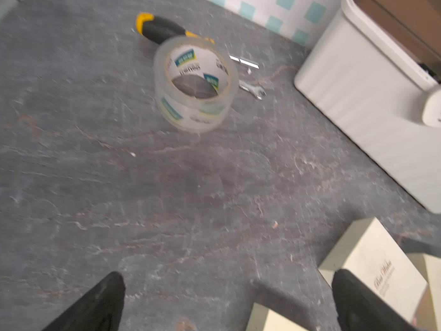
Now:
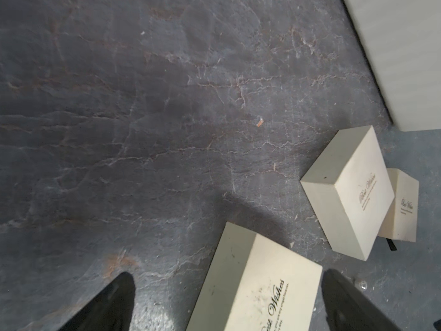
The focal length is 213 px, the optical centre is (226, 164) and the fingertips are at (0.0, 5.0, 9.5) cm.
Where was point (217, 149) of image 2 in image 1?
[244, 247]
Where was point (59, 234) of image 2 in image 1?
[155, 304]
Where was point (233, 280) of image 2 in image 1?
out of view
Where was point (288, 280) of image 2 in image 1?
out of view
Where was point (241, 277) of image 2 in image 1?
out of view
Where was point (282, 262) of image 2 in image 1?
out of view
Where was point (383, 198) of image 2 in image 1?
[409, 284]
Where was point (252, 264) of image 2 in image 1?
out of view
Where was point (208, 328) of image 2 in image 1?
out of view
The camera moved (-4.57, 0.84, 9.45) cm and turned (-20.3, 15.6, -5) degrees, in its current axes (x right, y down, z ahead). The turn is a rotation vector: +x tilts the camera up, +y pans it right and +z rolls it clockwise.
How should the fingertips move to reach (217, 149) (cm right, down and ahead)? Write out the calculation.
Same point in image 1: (244, 247)
Lens distortion: small
Without the rotation = (244, 247) rotated by (20.3, -15.6, 5) degrees = (182, 167)
Parallax in x = 182 - 217 = -35 px
Pixels from centre = 182 - 226 = -44 px
Depth = (focal length · move right - pixels from centre · move ahead) / parallax = (213 · (-4.57) - (-44) · 9.45) / (-35) = (-973.41 - (-415.8)) / (-35) = -557.61 / (-35) = 15.9 cm
Right of the camera = (x - centre x) · depth / focal length = (217 - 226) · 15.9 / 213 = -0.7 cm
Down from the camera = (y - centre y) · depth / focal length = (149 - 164) · 15.9 / 213 = -1.1 cm
From the fingertips = (right, down, depth) - fingertips = (-0.7, -1.1, 15.9) - (0.0, 5.0, 9.5) = (-0.7, -6.1, 6.4) cm
Is that point where the fingertips would close? no
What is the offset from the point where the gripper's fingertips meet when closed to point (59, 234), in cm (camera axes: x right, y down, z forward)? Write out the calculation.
Same point in image 1: (155, 304)
Lens distortion: small
Without the rotation = (155, 304) rotated by (20.3, -15.6, 5) degrees = (90, 215)
Parallax in x = 90 - 59 = 31 px
Pixels from centre = 90 - 226 = -136 px
Depth = (focal length · move right - pixels from centre · move ahead) / parallax = (213 · (-4.57) - (-136) · 9.45) / 31 = (-973.41 - (-1285.2)) / 31 = 311.79 / 31 = 10.1 cm
Right of the camera ≈ -7.9 cm
Down from the camera ≈ 3.2 cm
From the fingertips = (right, down, depth) - fingertips = (-7.9, 3.2, 10.1) - (0.0, 5.0, 9.5) = (-7.9, -1.8, 0.6) cm
Is that point where the fingertips would close? no
